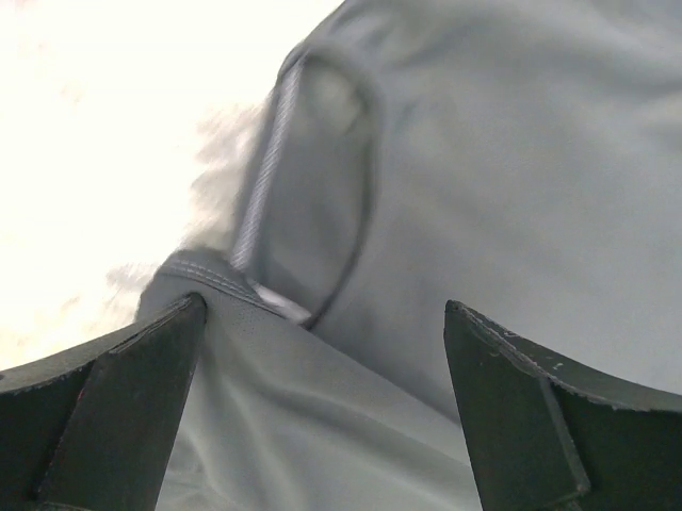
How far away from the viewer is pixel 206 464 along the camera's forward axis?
0.19 m

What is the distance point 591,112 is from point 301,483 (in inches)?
8.76

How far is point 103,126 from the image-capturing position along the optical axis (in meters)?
0.15

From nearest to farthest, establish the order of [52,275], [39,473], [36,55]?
[39,473]
[36,55]
[52,275]

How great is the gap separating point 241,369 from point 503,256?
130mm

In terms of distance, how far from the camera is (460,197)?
0.601ft

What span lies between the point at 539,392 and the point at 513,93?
143mm

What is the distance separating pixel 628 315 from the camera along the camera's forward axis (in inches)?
8.83

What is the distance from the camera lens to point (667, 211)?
208 millimetres

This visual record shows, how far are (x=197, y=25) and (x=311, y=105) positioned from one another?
5.0 cm

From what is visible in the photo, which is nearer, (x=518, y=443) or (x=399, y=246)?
(x=518, y=443)

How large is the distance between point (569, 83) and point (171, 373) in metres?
0.20

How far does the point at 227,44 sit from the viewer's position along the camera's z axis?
0.15 metres

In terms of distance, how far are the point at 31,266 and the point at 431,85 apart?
0.18 m

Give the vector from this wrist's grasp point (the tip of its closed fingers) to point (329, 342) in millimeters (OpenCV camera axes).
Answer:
(2, 21, 41)

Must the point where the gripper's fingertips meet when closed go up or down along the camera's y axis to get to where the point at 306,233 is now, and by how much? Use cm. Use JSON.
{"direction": "up", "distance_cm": 2.8}

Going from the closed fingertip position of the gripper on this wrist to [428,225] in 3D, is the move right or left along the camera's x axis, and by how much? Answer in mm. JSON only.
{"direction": "right", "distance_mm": 45}

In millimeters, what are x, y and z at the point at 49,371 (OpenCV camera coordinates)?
(-57, 22, 81)

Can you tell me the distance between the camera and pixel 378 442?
20.3cm

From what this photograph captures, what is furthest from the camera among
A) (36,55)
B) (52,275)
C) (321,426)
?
(321,426)

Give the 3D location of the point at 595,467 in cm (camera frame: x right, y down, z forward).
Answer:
(3.8, 3.1, 6.2)

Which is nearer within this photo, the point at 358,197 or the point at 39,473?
the point at 39,473

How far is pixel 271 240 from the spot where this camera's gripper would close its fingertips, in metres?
0.04

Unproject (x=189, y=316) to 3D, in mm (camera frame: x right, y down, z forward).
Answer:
(-49, 19, 136)

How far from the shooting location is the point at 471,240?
0.19 meters

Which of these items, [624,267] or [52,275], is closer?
[52,275]

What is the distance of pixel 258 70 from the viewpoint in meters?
0.16
